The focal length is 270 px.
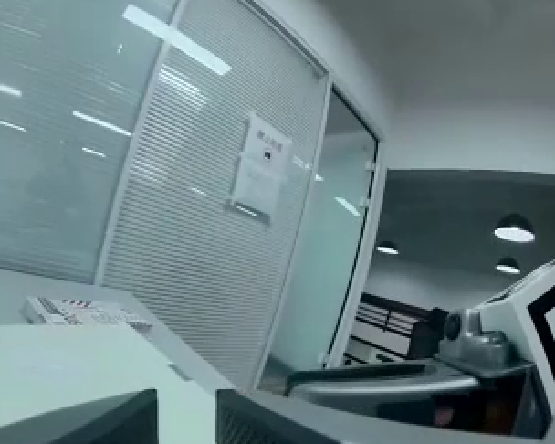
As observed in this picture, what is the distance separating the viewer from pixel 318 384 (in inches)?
5.39

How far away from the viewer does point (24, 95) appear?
0.639 m

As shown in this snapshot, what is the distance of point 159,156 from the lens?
3.447 feet

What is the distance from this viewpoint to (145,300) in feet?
3.351

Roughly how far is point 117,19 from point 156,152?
586 mm

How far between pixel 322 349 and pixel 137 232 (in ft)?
6.381

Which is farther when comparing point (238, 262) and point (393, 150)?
point (393, 150)

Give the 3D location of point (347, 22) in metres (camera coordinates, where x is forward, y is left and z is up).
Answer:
(2.225, -0.687, 1.674)

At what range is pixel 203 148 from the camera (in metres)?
1.211

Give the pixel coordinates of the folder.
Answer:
(50, 371)

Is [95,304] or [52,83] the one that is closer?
[95,304]

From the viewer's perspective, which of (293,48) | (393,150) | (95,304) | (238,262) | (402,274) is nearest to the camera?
(95,304)

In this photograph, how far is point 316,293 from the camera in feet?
6.994

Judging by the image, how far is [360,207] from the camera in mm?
2535

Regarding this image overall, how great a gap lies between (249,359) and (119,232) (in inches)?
42.95

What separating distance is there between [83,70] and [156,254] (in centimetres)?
78.9

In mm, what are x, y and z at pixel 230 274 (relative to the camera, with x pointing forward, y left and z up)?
(1378, 229, -269)

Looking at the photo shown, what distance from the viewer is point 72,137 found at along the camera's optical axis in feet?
2.546
